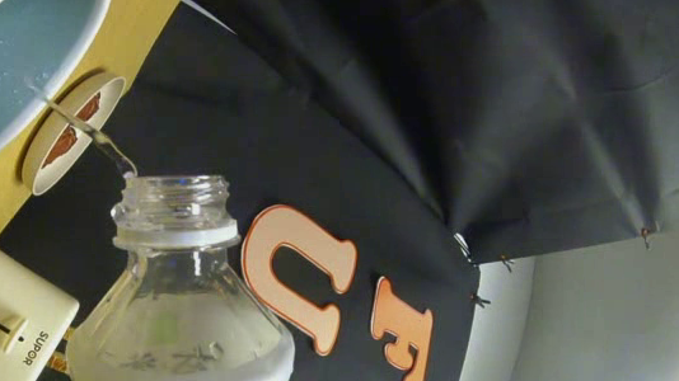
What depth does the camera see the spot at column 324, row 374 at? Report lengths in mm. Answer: 758
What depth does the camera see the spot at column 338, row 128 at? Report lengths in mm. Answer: 1133
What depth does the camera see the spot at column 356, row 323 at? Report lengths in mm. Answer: 891
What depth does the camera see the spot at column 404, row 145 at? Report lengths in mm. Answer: 1269
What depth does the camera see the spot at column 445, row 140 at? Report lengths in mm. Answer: 1254
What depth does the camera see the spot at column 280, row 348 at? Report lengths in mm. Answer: 88
